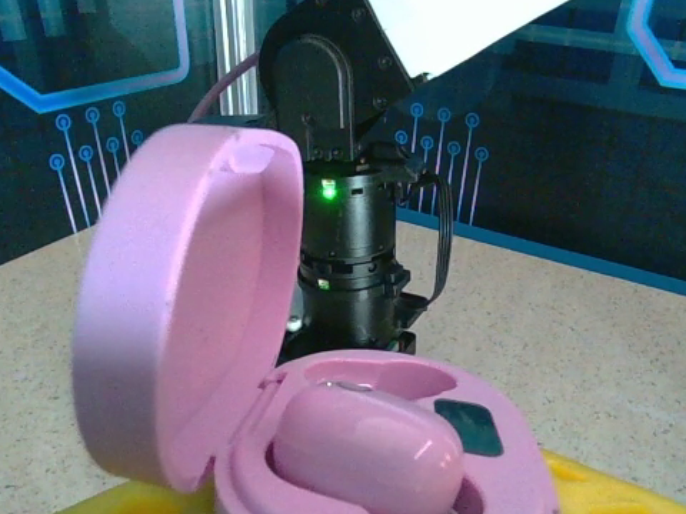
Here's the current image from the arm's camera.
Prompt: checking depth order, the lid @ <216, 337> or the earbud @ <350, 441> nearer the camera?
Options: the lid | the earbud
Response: the earbud

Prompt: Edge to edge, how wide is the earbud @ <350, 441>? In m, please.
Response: 0.012 meters

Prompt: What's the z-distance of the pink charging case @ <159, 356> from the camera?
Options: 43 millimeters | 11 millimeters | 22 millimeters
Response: 43 millimeters

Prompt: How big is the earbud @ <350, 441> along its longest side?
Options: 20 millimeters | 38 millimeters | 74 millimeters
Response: 20 millimeters

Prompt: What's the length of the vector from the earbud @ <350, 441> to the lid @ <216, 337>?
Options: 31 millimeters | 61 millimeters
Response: 31 millimeters

